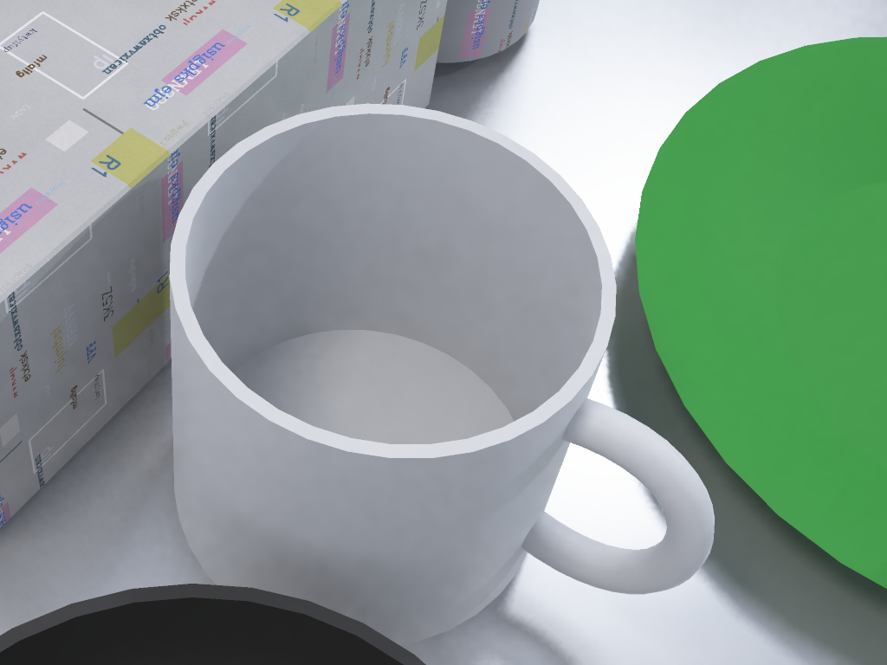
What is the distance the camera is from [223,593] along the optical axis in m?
0.296

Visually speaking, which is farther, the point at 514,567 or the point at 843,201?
the point at 843,201

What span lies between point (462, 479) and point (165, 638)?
7.0cm

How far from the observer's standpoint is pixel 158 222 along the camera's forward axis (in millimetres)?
336

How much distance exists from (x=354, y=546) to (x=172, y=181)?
0.091 m

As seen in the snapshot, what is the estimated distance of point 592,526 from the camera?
1.220 ft

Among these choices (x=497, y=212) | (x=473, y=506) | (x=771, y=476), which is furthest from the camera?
(x=771, y=476)

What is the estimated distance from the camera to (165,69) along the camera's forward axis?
0.336 meters

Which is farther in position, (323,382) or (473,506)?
(323,382)

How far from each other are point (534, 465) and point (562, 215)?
0.057 m

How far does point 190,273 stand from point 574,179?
15.9 cm

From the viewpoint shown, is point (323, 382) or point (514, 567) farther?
point (323, 382)

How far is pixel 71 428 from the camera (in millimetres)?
354

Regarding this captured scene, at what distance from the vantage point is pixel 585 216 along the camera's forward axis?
31.8cm

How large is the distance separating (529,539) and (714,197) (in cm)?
13.2

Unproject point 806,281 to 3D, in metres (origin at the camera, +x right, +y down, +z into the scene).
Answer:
(0.102, -0.014, 0.423)

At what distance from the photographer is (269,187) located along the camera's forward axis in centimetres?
33.3

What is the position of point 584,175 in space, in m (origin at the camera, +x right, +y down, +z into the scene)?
(0.041, -0.046, 0.441)

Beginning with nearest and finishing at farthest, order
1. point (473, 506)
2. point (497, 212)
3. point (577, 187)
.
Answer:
point (473, 506) → point (497, 212) → point (577, 187)

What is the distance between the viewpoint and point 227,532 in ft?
1.063

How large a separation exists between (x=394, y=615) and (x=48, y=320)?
99 millimetres

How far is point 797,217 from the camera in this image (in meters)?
0.436

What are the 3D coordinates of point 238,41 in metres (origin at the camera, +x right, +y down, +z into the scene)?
(-0.047, -0.067, 0.345)
